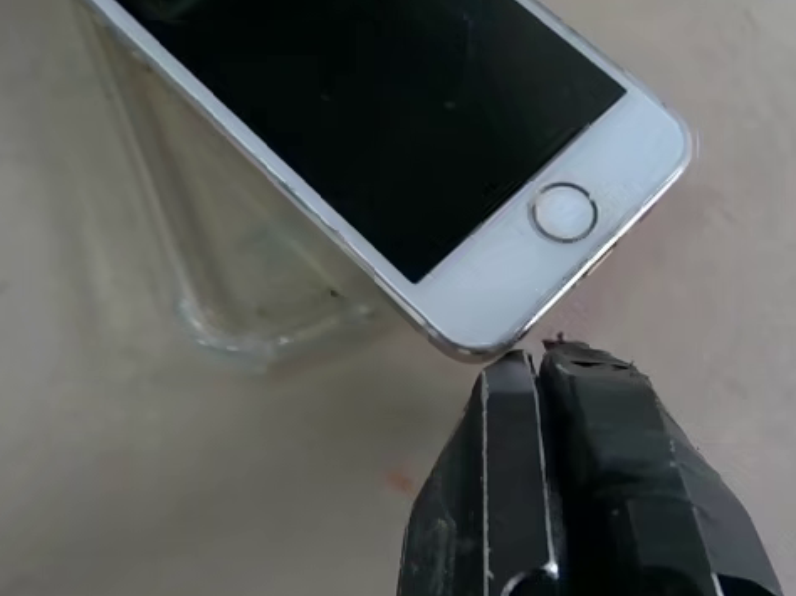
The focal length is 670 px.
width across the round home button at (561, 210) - 0.01 m
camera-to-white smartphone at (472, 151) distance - 0.11 m
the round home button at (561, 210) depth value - 0.11 m
